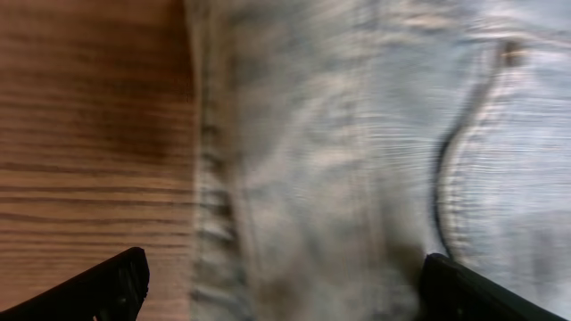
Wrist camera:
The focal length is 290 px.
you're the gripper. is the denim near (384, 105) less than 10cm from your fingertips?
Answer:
yep
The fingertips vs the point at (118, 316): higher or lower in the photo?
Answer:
higher
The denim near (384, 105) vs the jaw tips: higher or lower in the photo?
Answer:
higher
